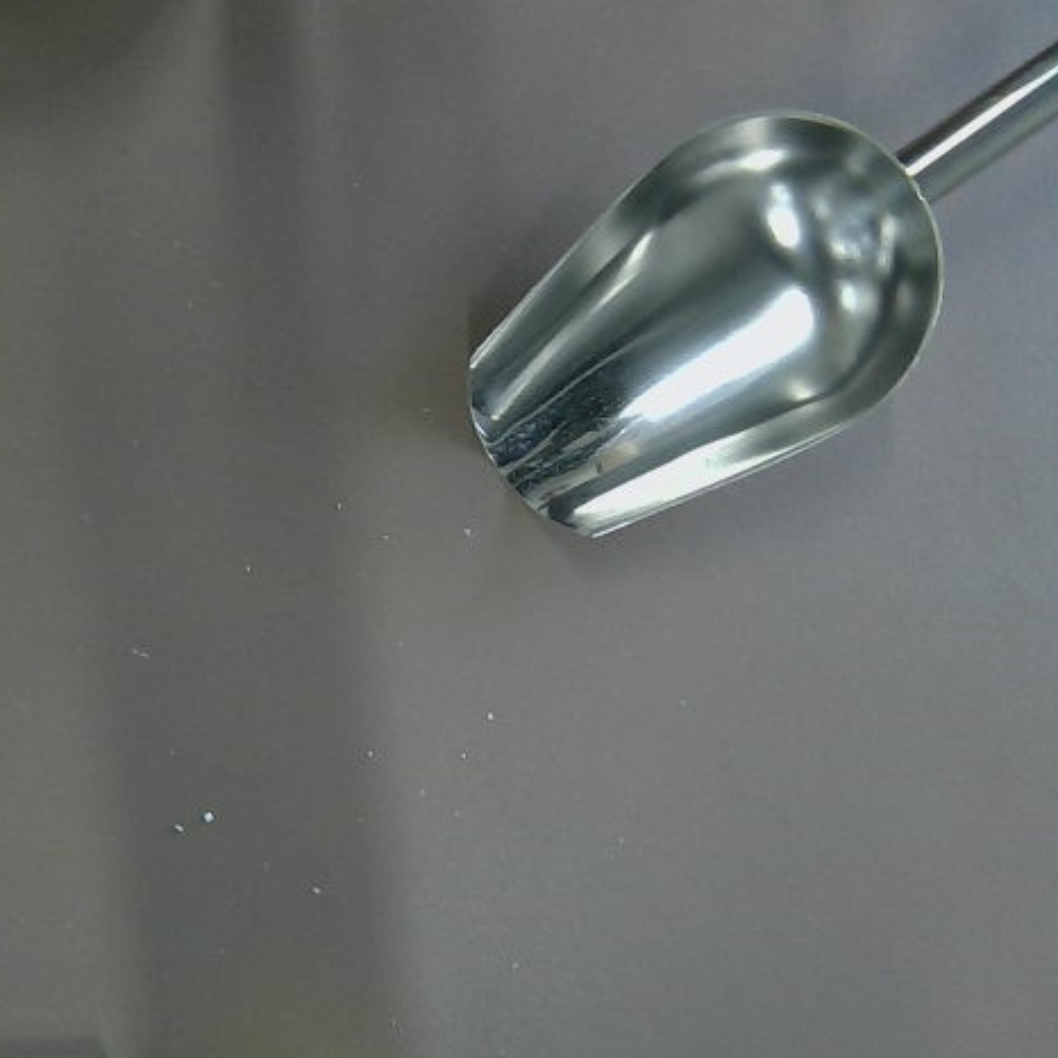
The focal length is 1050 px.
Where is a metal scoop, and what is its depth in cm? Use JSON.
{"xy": [754, 296], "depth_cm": 32.1}
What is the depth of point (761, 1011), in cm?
35.9
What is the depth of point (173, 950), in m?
0.362
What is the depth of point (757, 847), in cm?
35.6
